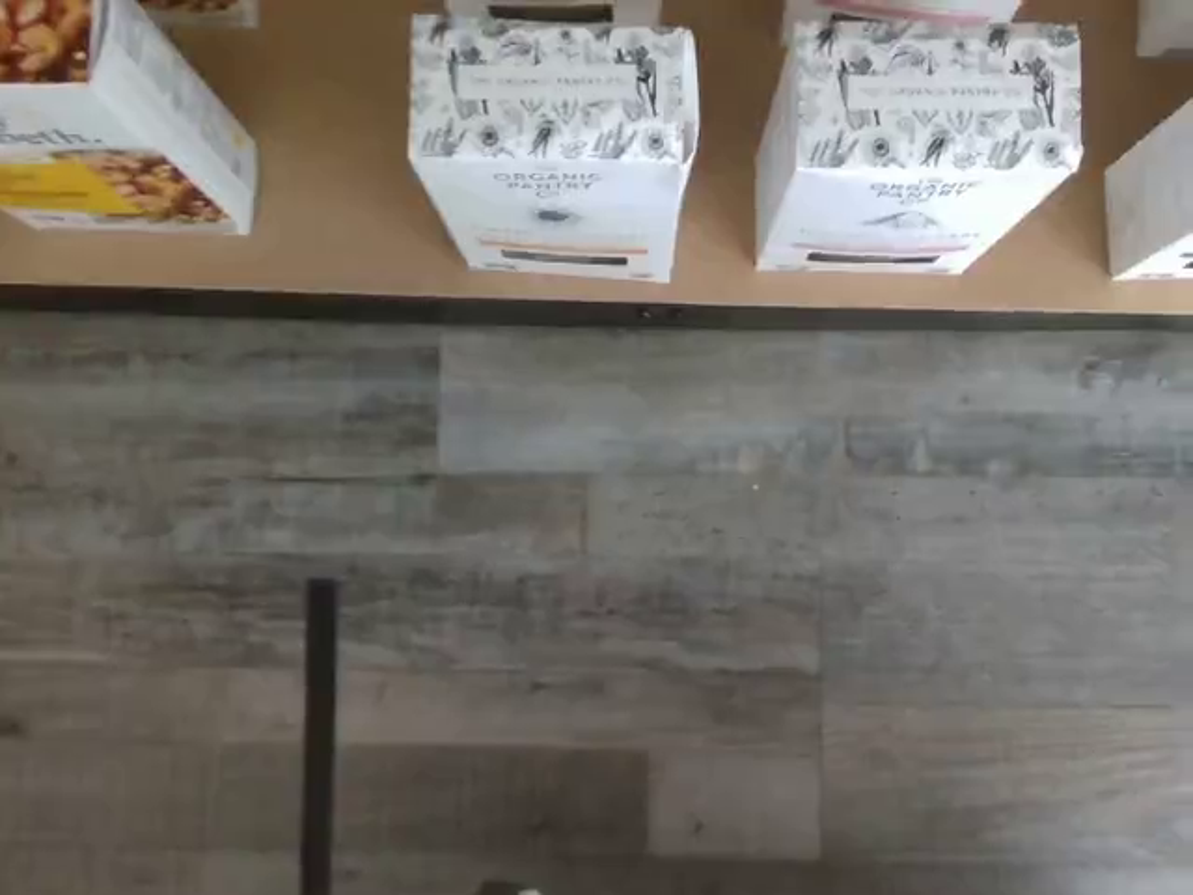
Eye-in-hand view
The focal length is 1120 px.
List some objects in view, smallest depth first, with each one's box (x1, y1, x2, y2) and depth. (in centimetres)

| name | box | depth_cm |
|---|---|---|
| white patterned box | [757, 21, 1083, 274] | 48.1 |
| white patterned box | [408, 17, 699, 282] | 48.1 |
| white yellow cereal box | [0, 0, 257, 233] | 50.9 |
| white patterned box | [1105, 103, 1193, 280] | 59.8 |

